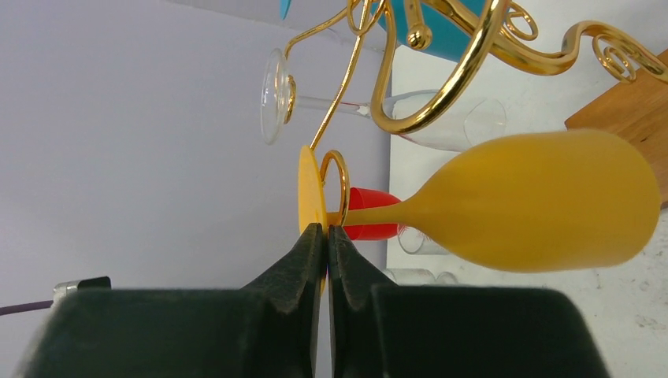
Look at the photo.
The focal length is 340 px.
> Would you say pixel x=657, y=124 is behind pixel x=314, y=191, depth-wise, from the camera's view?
Yes
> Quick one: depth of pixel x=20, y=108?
53.5 centimetres
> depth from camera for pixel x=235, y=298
3.3 centimetres
